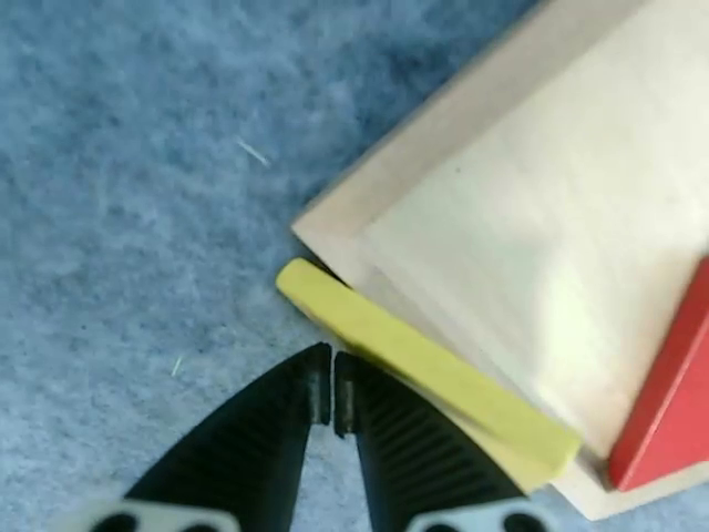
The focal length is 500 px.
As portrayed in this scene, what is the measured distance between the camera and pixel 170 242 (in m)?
0.114

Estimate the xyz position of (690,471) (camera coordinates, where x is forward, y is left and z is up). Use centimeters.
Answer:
(12.7, -8.2, -5.2)

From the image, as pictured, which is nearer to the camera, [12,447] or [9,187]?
[9,187]

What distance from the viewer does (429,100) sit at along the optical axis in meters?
0.095

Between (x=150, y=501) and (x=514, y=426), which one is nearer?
(x=150, y=501)

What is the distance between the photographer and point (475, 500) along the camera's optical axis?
8.1 centimetres

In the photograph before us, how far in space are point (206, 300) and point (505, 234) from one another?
7.2 centimetres

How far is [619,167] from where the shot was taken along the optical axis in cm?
9.8

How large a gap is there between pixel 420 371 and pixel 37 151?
9.3 centimetres

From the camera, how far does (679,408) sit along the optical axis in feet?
0.382

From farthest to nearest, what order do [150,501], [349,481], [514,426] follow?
[349,481], [514,426], [150,501]

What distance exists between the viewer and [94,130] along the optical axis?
0.102 meters

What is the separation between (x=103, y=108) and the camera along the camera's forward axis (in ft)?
0.326

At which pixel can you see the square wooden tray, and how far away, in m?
[443, 128], 0.095 m

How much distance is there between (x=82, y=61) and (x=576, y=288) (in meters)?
0.110

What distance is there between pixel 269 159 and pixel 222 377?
63mm

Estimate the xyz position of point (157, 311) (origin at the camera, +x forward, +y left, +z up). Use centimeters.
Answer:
(12.4, 5.2, -1.1)

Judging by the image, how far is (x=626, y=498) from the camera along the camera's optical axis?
13.4 centimetres
